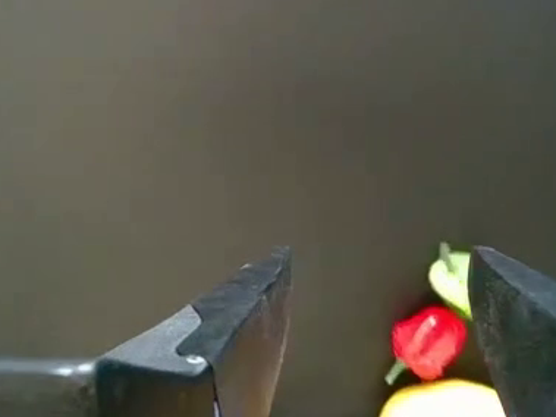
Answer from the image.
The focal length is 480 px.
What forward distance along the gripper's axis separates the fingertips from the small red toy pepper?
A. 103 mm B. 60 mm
A
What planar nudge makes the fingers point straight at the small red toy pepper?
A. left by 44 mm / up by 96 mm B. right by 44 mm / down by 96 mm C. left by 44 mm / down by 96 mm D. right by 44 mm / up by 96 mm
B
